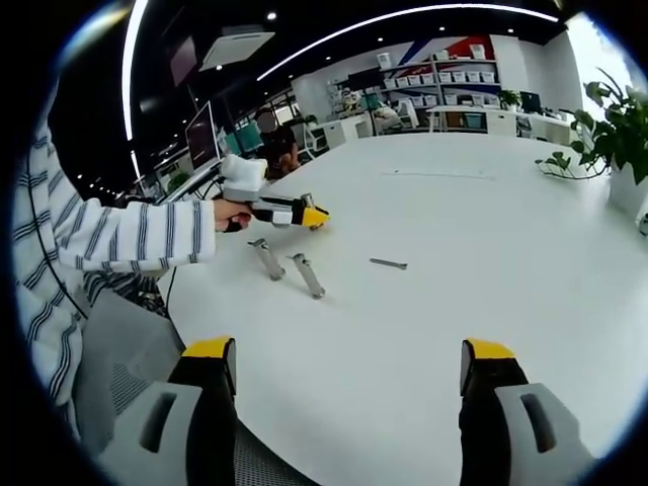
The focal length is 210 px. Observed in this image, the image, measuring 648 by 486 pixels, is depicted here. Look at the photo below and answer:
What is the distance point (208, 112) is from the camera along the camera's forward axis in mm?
549

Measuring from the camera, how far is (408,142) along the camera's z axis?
775mm

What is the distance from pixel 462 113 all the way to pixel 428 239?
495.8 cm

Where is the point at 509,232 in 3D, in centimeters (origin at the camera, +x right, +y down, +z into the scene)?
(25.2, -2.3, 24.0)

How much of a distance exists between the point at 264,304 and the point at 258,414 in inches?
5.96

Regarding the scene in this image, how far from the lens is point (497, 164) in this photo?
1.402 ft

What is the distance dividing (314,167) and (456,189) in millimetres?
567

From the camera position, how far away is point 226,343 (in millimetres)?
87

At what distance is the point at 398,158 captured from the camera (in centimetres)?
62.2

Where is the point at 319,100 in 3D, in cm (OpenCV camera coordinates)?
(-50.0, -403.3, 488.2)

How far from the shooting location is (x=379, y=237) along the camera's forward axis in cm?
32.1

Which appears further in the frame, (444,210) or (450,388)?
(444,210)

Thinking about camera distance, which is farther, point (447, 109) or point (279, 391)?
point (447, 109)

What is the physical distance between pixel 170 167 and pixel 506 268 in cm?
599.7

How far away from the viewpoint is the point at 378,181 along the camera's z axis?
0.500 meters

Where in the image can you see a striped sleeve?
(133, 238)

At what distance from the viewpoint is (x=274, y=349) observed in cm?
21.1

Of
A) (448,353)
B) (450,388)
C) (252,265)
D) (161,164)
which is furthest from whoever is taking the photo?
(161,164)
